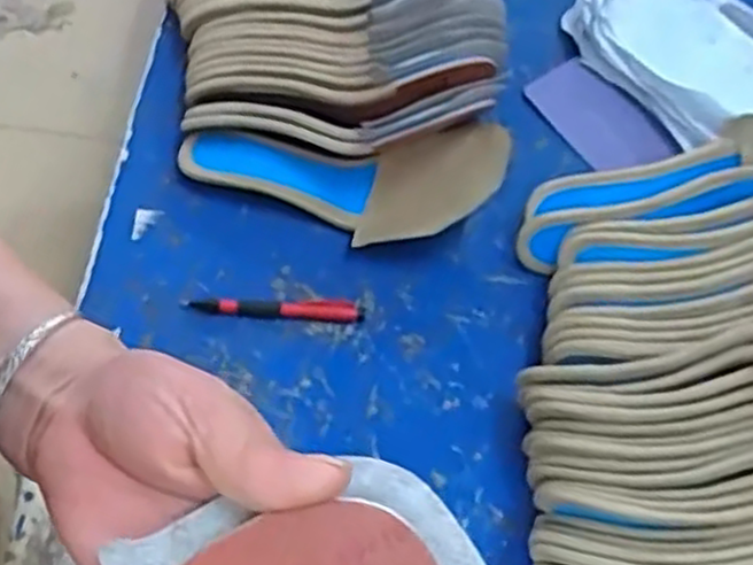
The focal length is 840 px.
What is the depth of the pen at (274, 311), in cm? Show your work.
Edges: (190, 307), (361, 311)
Physical size across the line of sight ≈ 12.3 cm
Size in pixels = √((361 − 190)² + (311 − 307)²) = 171 px
Distance from the camera = focal length × physical size ÷ size in pixels = 840 × 12.3 ÷ 171 = 60.4 cm
